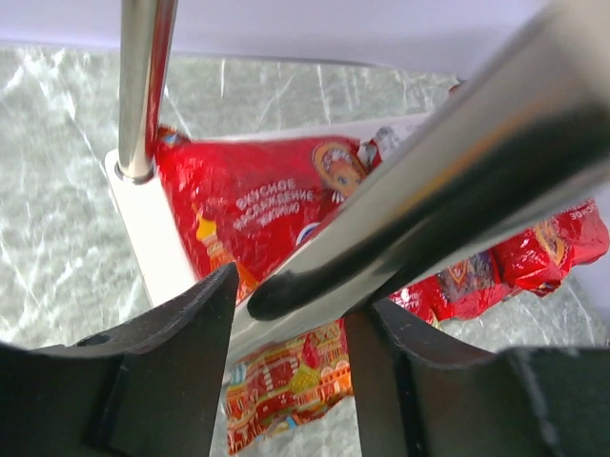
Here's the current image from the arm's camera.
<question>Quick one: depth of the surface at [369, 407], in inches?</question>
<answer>About 3.7 in.</answer>
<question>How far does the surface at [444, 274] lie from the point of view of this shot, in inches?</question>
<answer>About 12.9 in.</answer>
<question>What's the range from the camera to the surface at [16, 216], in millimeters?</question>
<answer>About 305 mm.</answer>
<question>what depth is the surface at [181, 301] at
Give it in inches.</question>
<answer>About 4.1 in.</answer>
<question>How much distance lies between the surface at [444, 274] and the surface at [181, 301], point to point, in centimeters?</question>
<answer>About 27.5 cm.</answer>
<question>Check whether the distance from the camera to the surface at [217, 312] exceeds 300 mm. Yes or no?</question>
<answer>No.</answer>
